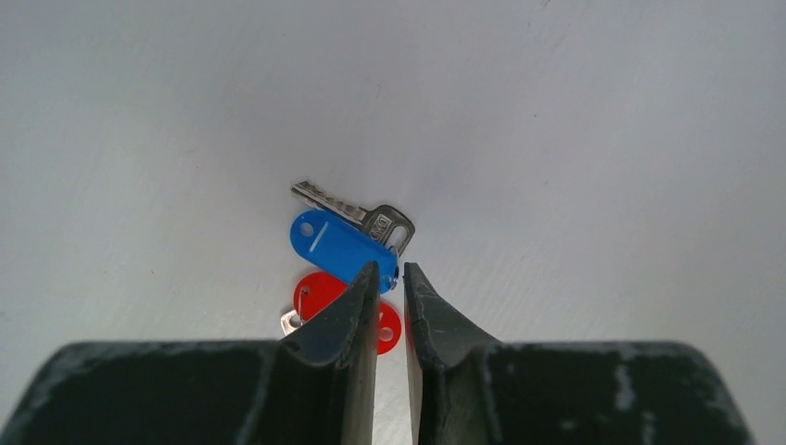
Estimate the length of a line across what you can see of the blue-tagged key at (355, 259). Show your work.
Physical size ≈ 4.9 cm
Endpoints: (294, 221), (394, 284)
Size in pixels = √((394 − 294)² + (284 − 221)²) = 118 px
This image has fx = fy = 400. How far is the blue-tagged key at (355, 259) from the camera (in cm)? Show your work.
Depth = focal length × physical size ÷ size in pixels = 400 × 4.9 ÷ 118 = 16.6 cm
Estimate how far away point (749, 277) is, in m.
0.18
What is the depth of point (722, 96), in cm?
16.5
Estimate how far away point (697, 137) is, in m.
0.17
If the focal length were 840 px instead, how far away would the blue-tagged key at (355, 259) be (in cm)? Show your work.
Depth = focal length × physical size ÷ size in pixels = 840 × 4.9 ÷ 118 = 34.9 cm
